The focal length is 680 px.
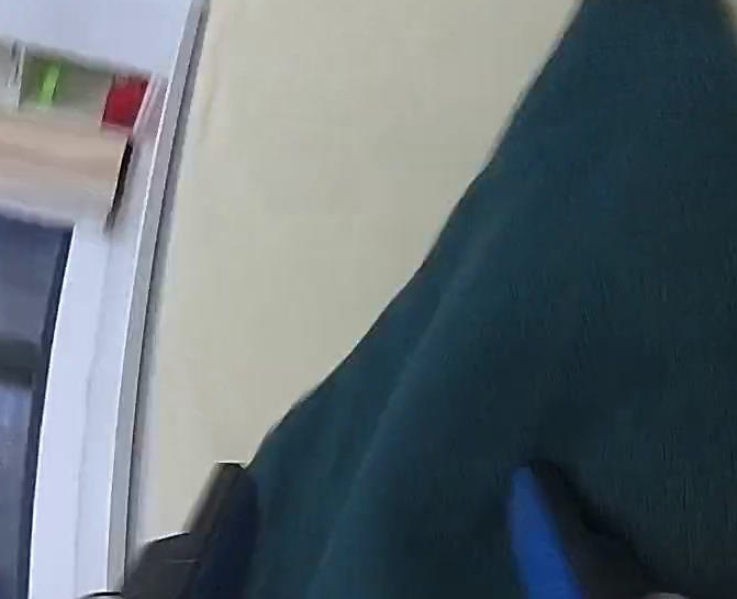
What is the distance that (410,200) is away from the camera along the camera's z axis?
232mm

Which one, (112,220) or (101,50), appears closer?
(101,50)

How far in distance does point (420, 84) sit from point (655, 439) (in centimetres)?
17.7

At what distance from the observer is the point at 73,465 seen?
2.01 metres

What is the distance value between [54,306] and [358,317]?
2.27m

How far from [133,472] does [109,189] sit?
51.79 inches

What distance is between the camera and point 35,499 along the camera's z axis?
192.5 centimetres

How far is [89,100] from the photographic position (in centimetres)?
210.8

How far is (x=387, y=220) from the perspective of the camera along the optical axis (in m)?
0.24

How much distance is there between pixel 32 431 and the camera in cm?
208.6

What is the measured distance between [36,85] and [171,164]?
955 mm

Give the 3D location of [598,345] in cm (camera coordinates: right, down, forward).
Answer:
(4.2, 0.8, 11.9)

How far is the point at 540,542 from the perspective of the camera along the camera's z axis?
0.317 feet

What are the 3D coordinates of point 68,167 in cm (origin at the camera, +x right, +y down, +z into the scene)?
(-102.2, -44.9, 213.4)

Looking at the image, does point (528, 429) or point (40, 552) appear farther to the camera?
point (40, 552)

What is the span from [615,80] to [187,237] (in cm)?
50.0

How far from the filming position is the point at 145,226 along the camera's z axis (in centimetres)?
139.0

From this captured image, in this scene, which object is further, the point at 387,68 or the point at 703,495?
the point at 387,68

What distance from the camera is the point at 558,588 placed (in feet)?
0.28

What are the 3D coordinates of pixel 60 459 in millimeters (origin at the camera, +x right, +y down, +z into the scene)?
(-996, 513, 2000)

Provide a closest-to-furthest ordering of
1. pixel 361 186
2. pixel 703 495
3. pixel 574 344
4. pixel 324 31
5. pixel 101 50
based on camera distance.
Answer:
pixel 703 495 → pixel 574 344 → pixel 361 186 → pixel 324 31 → pixel 101 50

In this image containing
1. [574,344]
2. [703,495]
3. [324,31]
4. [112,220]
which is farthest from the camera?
[112,220]

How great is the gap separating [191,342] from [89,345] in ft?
6.16
